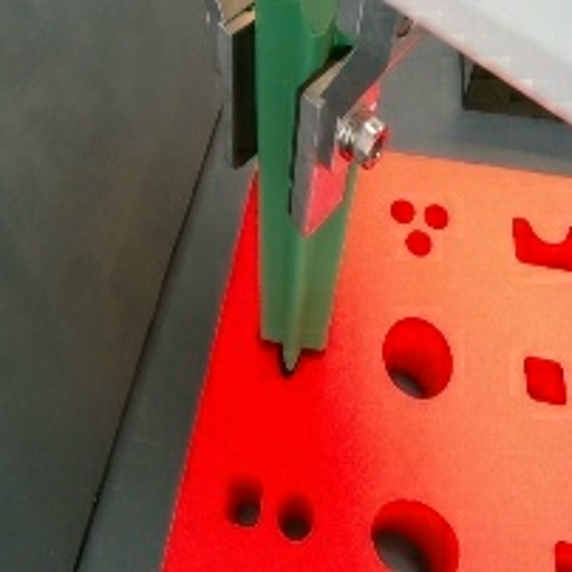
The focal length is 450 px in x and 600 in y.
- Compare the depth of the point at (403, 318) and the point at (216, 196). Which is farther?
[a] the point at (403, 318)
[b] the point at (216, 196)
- [b] the point at (216, 196)
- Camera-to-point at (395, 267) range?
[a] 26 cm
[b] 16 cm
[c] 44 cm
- [a] 26 cm
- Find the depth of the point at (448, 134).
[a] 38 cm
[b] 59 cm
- [a] 38 cm
